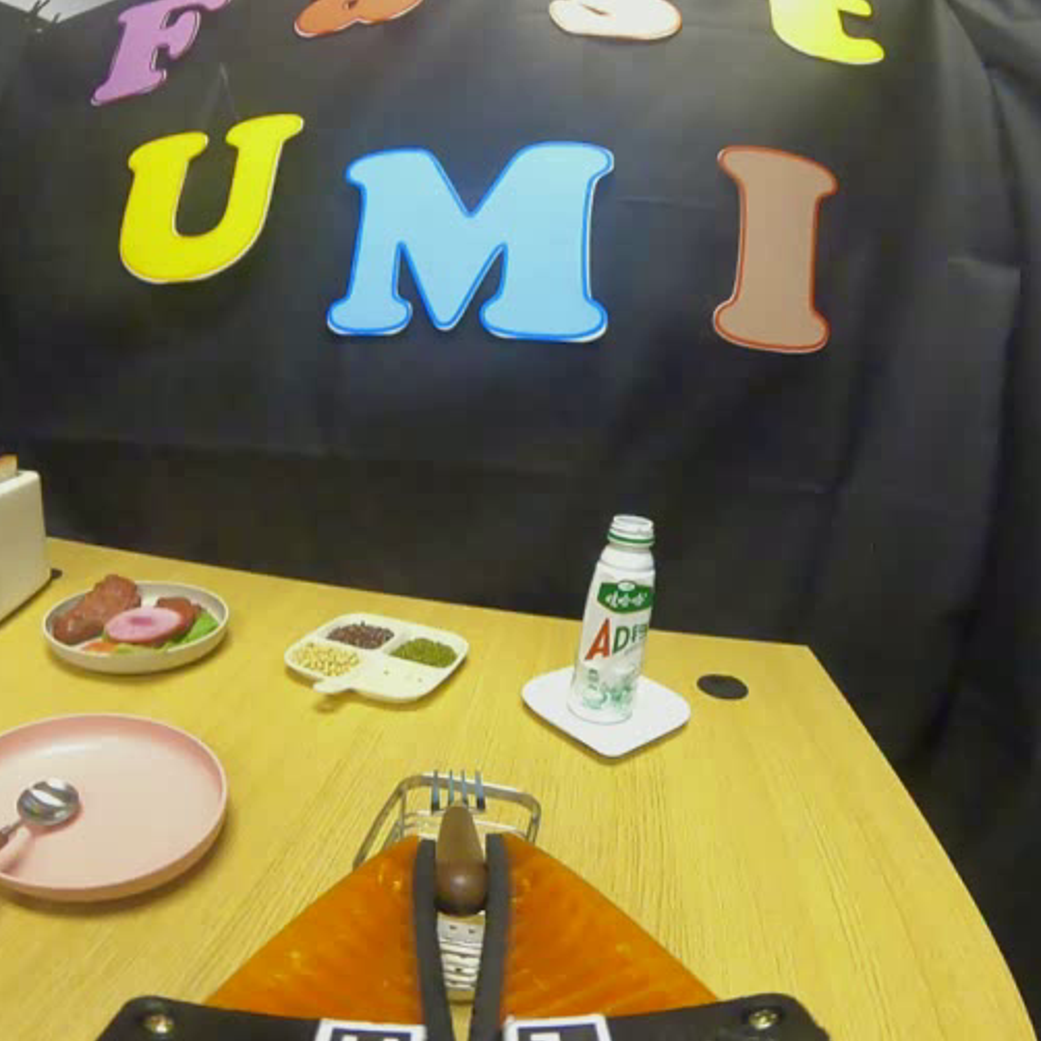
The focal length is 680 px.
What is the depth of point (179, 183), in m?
0.765
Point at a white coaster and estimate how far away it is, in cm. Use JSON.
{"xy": [654, 724], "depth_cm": 55.8}
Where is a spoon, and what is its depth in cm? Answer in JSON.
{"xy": [34, 809], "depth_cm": 36.0}
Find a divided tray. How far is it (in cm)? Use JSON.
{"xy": [378, 654], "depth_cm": 65.7}
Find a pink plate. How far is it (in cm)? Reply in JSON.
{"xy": [144, 818], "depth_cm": 39.1}
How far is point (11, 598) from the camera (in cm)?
67.8
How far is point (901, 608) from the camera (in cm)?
69.1
